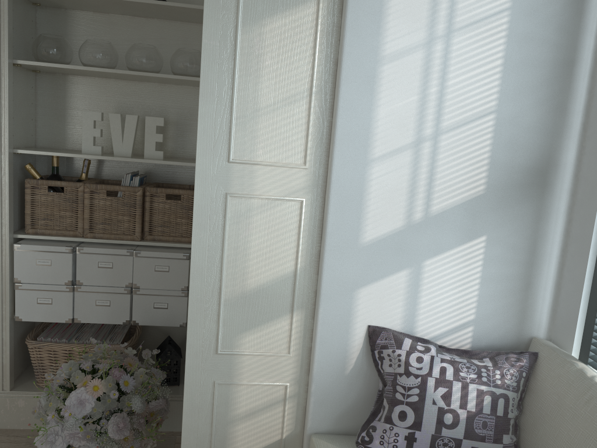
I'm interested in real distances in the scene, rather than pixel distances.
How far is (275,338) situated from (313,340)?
0.12m

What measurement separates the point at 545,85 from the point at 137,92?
2022 mm

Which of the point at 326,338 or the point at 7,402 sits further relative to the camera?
the point at 7,402

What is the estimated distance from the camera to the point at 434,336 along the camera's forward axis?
1.68 meters

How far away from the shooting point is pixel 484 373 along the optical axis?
61.1 inches

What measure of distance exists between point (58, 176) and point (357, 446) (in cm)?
202

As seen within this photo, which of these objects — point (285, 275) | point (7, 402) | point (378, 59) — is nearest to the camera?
point (378, 59)

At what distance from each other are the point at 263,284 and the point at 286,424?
1.60 feet

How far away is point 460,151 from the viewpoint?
5.21ft

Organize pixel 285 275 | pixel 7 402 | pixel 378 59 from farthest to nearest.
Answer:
pixel 7 402, pixel 285 275, pixel 378 59

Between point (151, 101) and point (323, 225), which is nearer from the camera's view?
point (323, 225)

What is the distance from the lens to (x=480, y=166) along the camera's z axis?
160 centimetres

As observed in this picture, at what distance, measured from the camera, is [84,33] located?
2688 millimetres

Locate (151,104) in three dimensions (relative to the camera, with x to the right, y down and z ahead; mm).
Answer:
(-792, -642, 2782)

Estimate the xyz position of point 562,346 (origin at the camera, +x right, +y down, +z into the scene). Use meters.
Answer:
(0.85, 0.40, 1.67)

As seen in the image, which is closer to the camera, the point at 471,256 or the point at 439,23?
the point at 439,23

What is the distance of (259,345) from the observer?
166 cm

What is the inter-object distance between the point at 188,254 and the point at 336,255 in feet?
3.72

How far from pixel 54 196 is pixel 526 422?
2.23m

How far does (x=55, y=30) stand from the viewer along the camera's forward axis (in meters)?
2.67

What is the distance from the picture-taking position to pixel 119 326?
288 cm

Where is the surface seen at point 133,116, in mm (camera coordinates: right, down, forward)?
(-813, -528, 2551)

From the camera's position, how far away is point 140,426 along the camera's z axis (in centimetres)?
211
